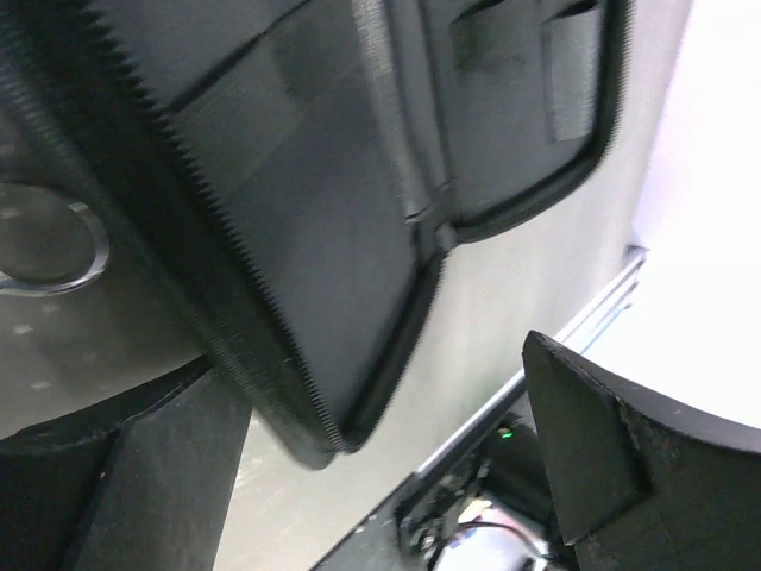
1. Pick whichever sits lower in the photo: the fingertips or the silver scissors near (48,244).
The fingertips
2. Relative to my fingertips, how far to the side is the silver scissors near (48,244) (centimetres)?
Left by 7.5 centimetres
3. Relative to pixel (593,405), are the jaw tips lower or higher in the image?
Higher
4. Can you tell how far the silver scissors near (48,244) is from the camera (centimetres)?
10.1 centimetres
